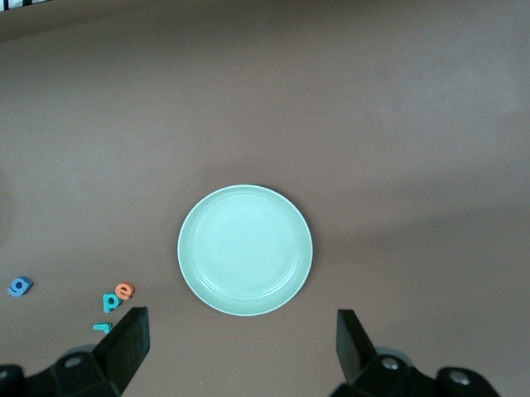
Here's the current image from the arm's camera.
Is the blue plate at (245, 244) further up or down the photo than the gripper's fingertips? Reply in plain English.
In the photo, the blue plate at (245, 244) appears further up.
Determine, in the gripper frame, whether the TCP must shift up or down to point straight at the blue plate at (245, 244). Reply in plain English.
Go down.
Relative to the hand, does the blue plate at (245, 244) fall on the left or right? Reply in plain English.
Looks like left.
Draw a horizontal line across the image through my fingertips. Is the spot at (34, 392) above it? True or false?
False.
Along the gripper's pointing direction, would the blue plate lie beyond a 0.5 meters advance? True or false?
False.
